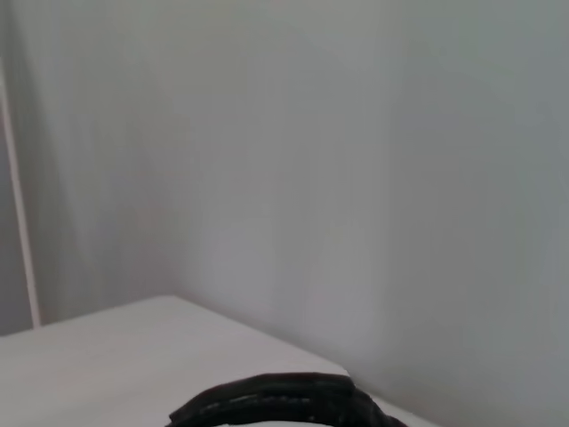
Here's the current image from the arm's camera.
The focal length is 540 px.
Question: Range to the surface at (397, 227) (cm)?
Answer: 48.8 cm

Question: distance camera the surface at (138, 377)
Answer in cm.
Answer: 55.1 cm

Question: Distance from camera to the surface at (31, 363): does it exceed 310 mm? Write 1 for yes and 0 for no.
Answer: 1

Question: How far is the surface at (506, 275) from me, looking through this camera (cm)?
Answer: 41.8 cm

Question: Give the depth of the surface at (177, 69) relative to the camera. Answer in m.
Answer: 0.718 m

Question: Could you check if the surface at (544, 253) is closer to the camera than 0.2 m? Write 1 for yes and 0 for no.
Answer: 0

